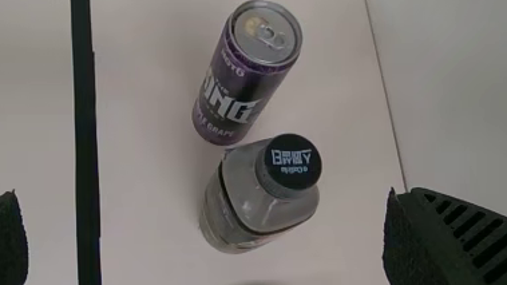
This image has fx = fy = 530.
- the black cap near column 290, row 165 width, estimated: 0.039 meters
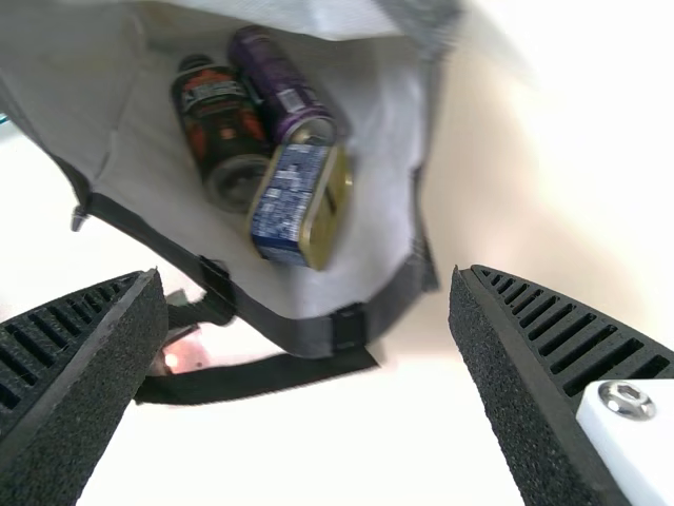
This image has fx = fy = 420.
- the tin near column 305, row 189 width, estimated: 0.072 meters
